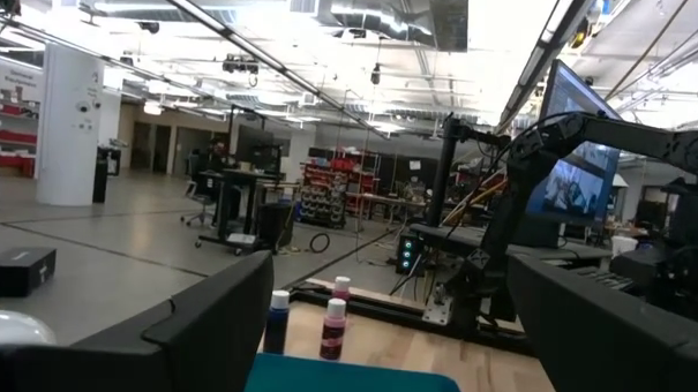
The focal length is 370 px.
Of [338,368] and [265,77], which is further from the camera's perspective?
[265,77]

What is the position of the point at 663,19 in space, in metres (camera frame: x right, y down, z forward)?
(2.284, -1.285, 2.645)

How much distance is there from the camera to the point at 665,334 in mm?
60

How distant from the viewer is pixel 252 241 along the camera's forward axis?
3.498 m

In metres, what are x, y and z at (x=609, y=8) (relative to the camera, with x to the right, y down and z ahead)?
(1.876, -1.349, 2.633)

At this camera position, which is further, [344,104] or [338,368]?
[344,104]

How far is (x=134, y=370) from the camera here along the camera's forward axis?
52 mm

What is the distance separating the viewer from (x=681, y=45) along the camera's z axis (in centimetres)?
272.3

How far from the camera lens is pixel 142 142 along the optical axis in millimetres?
5203

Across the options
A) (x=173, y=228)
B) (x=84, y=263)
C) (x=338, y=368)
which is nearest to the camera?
(x=338, y=368)

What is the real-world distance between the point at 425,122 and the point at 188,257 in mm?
3123

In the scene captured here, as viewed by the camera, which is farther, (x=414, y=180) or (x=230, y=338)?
(x=414, y=180)

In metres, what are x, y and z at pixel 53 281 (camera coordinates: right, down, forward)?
(-1.887, 0.550, 2.401)

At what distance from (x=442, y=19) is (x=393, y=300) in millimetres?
2698

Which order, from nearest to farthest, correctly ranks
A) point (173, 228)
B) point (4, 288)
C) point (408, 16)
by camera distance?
1. point (4, 288)
2. point (408, 16)
3. point (173, 228)

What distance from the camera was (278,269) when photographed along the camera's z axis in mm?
3032

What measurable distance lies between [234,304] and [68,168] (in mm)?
4750

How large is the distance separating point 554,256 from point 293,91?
14.023ft

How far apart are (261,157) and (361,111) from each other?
1595mm

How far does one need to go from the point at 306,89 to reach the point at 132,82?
2.322 metres

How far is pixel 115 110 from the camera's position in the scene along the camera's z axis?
15.926ft

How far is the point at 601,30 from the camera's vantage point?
290.5 cm

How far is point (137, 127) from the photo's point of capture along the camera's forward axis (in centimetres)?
517.1
